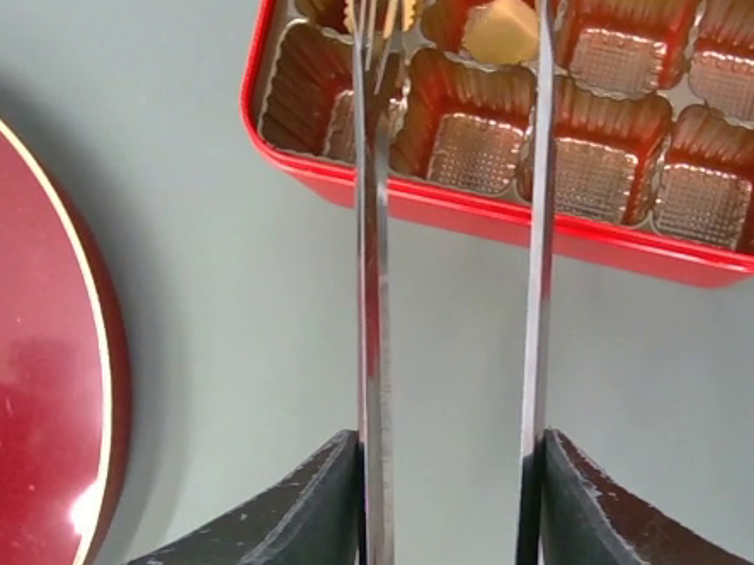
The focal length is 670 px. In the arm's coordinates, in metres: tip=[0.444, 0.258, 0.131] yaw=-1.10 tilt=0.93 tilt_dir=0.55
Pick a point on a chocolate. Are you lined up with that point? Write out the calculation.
Chocolate: at (504, 22)
Going straight down, the gripper lands at: (484, 422)
Gap right in the image ~ 0.008 m
Gap up in the image ~ 0.150 m
Image right, in the arm's axes = (cos(yaw), sin(yaw)) = (cos(-1.10), sin(-1.10)) = (0.454, -0.891)
Image up, in the arm's axes = (-sin(yaw), cos(yaw)) = (0.891, 0.454)
Move = gap right * image right + gap up * image up = 0.008 * (0.454, -0.891) + 0.150 * (0.891, 0.454) = (0.137, 0.061) m
Target = tip + move = (0.444, 0.258) + (0.137, 0.061) = (0.581, 0.319) m
Length of the move = sqrt(0.137**2 + 0.061**2) = 0.150 m
Lined up (within 0.02 m)? 0.150 >= 0.02, so no
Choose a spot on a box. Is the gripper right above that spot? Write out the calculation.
Box: at (571, 222)
Going straight down, the gripper lands at: (484, 422)
Gap right in the image ~ 0.030 m
Gap up in the image ~ 0.062 m
Image right, in the arm's axes = (cos(yaw), sin(yaw)) = (cos(-1.10), sin(-1.10)) = (0.454, -0.891)
Image up, in the arm's axes = (-sin(yaw), cos(yaw)) = (0.891, 0.454)
Move = gap right * image right + gap up * image up = 0.030 * (0.454, -0.891) + 0.062 * (0.891, 0.454) = (0.069, 0.001) m
Target = tip + move = (0.444, 0.258) + (0.069, 0.001) = (0.513, 0.259) m
Length of the move = sqrt(0.069**2 + 0.001**2) = 0.069 m
Lined up (within 0.02 m)? 0.069 >= 0.02, so no
